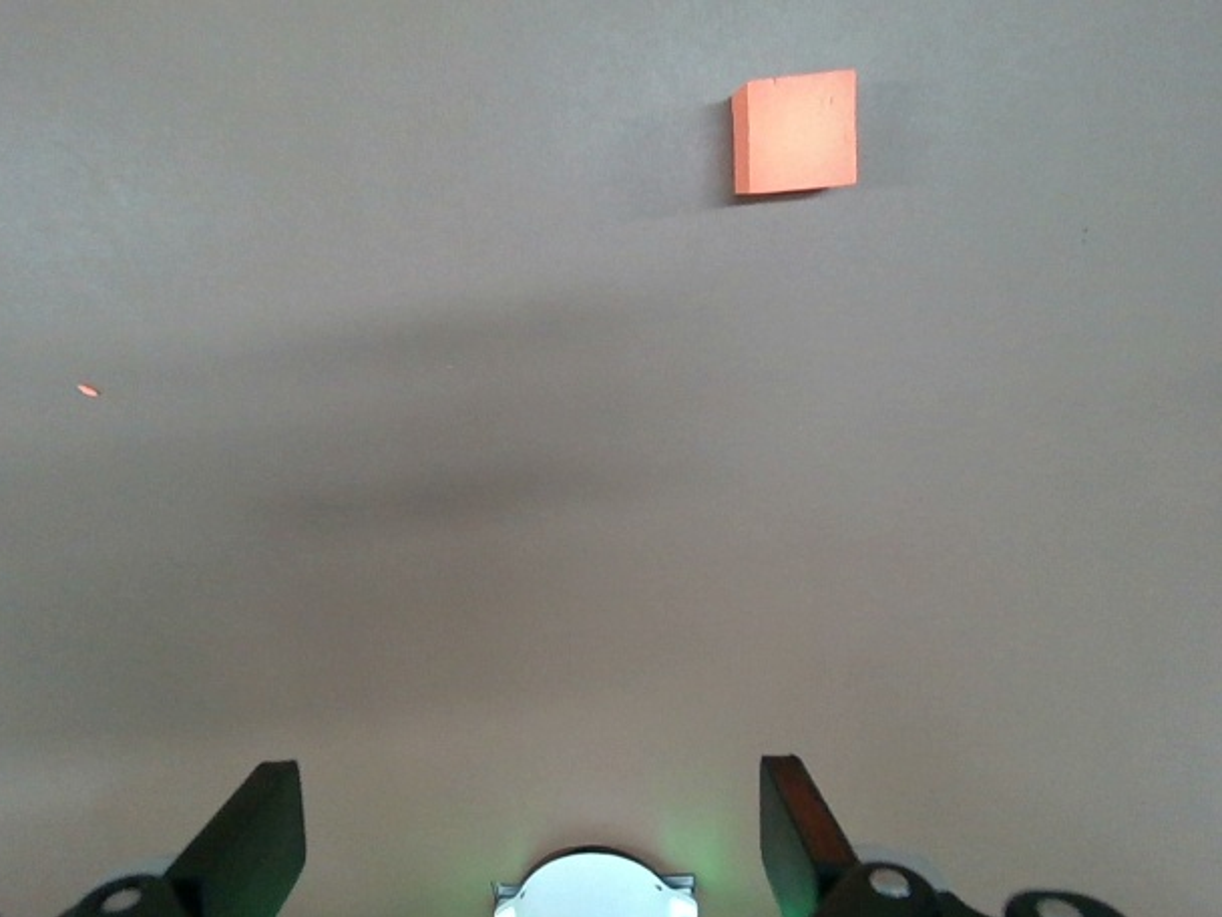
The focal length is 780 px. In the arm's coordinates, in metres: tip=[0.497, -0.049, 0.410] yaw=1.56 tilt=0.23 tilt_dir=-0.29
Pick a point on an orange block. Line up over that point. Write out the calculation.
Orange block: pixel (794, 121)
Spot straight below the gripper: (599, 378)
Gap right in the image ≈ 0.113 m
Gap up in the image ≈ 0.159 m
Image right, in the arm's axes = (cos(yaw), sin(yaw)) = (cos(1.56), sin(1.56)) = (0.011, 1.000)
Image up, in the arm's axes = (-sin(yaw), cos(yaw)) = (-1.000, 0.011)
Move = gap right * image right + gap up * image up = 0.113 * (0.011, 1.000) + 0.159 * (-1.000, 0.011) = (-0.158, 0.115) m
Target = tip + move = (0.497, -0.049) + (-0.158, 0.115) = (0.339, 0.066) m
Distance to move = sqrt((-0.158)^2 + 0.115^2) = 0.195 m
Lined up before moving (within 0.02 m)? 0.195 >= 0.02, so no
